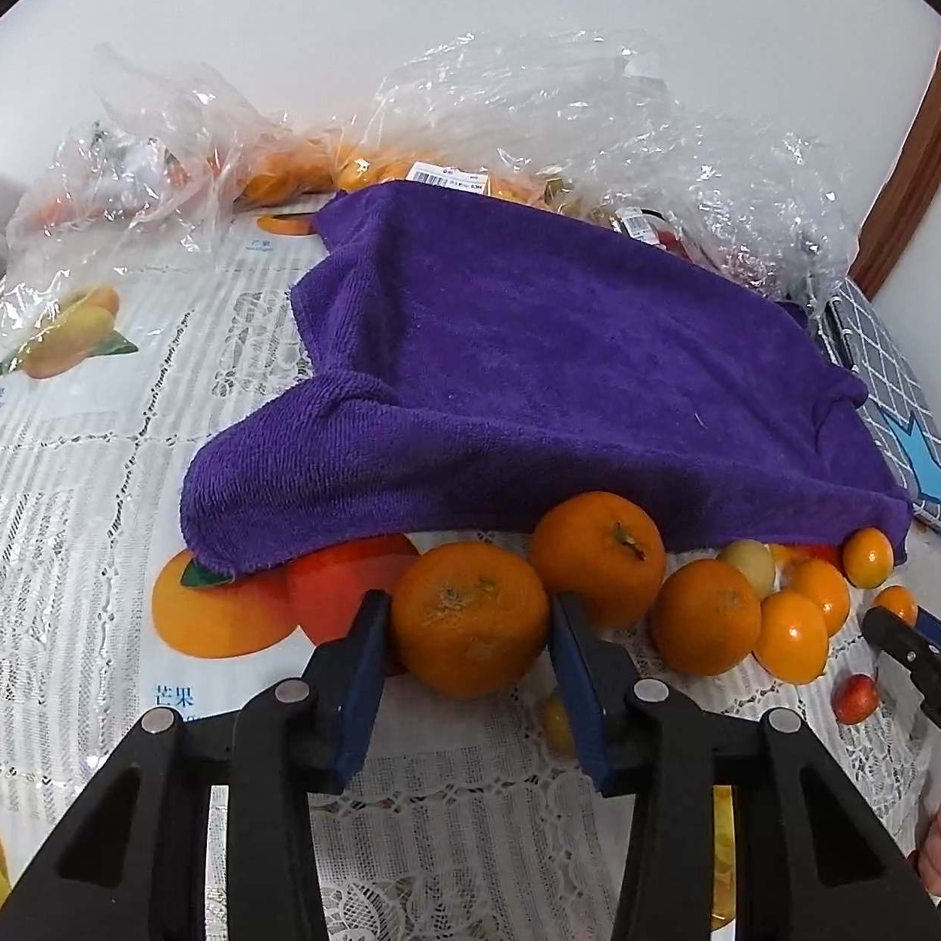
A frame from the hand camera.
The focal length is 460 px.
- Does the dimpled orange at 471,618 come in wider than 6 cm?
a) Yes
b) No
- b
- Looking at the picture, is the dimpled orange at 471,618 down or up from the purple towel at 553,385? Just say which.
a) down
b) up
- a
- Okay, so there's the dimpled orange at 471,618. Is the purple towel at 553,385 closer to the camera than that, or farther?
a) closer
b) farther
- b
